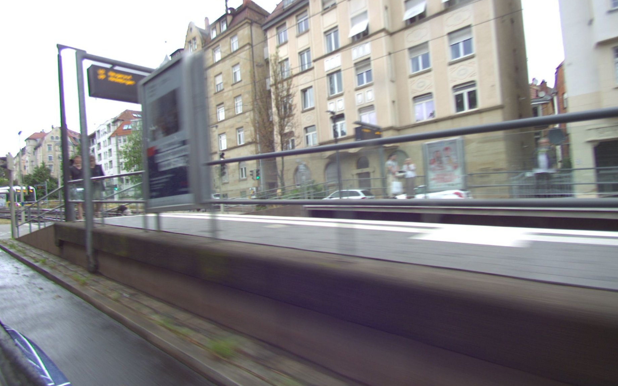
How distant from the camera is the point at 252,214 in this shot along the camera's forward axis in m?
6.00

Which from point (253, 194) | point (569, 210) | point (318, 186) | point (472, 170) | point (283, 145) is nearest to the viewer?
point (318, 186)

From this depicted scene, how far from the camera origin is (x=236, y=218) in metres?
5.44

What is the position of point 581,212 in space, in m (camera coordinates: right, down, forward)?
(6.65, 0.46, 8.33)

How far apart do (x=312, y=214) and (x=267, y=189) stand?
7.96ft

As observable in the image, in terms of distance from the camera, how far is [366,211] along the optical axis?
1310 centimetres

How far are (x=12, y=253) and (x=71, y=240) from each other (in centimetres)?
317

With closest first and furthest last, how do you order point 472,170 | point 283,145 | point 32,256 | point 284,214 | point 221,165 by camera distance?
point 283,145
point 221,165
point 284,214
point 32,256
point 472,170

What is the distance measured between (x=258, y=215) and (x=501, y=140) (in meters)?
18.4

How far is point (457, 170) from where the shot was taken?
12.3 m

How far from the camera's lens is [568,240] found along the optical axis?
2.59 metres

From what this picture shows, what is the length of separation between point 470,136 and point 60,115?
66.4 feet

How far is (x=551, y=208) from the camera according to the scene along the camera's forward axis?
8.58 m

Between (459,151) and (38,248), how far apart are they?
13.3 m

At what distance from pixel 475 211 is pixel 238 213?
837 centimetres

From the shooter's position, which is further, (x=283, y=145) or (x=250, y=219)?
(x=250, y=219)

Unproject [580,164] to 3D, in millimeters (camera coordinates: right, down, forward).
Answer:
(8038, -830, 10084)

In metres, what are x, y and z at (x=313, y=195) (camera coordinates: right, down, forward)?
(0.04, 0.02, 2.81)

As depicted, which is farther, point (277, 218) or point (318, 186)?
point (277, 218)

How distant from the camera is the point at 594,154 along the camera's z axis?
1688 centimetres

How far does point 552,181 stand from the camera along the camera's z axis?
1740 mm

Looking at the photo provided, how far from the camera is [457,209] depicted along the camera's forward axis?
1019 cm
